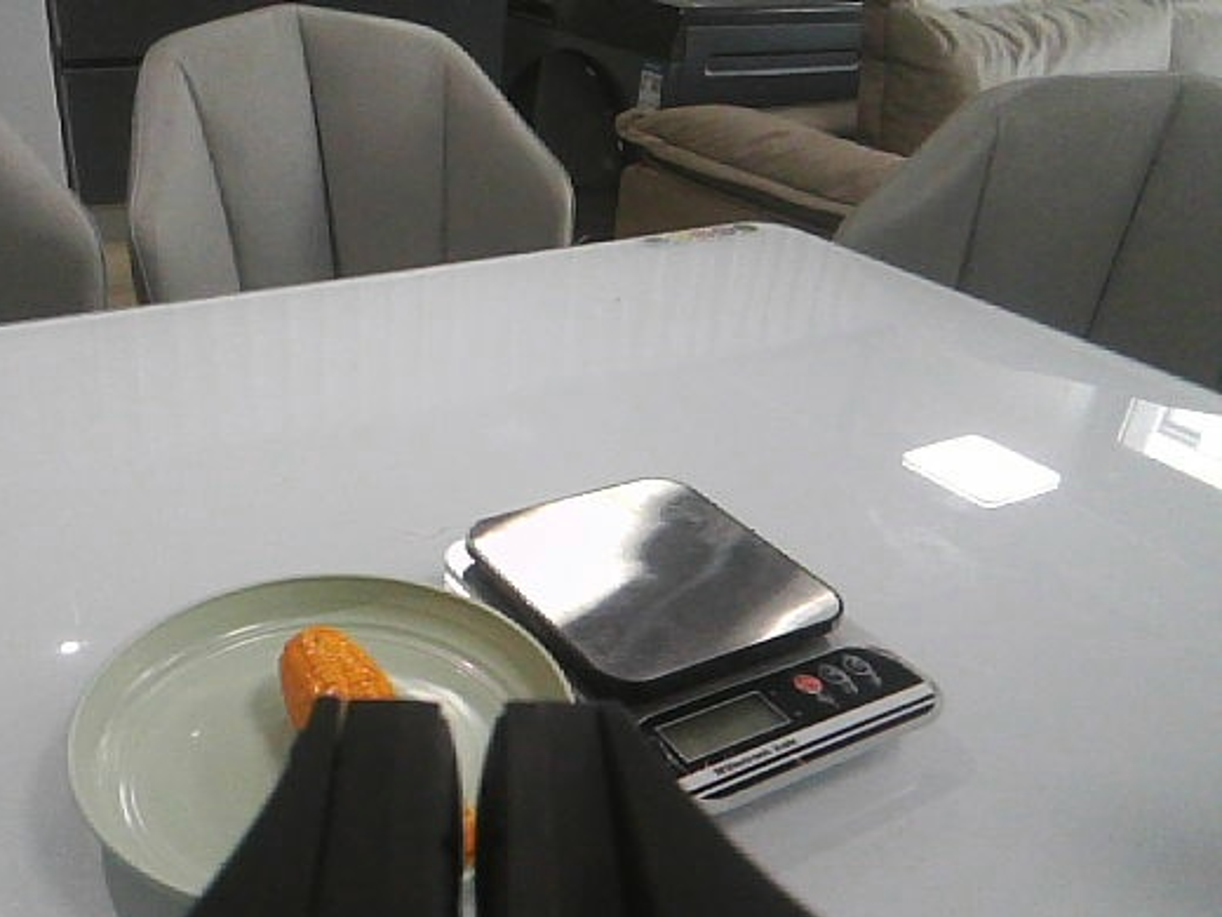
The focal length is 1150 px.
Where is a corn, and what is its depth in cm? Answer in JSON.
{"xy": [334, 668], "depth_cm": 45.7}
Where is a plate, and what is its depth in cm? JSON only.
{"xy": [163, 732], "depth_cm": 46.6}
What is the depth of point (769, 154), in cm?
180.0
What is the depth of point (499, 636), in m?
0.513
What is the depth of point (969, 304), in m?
0.996
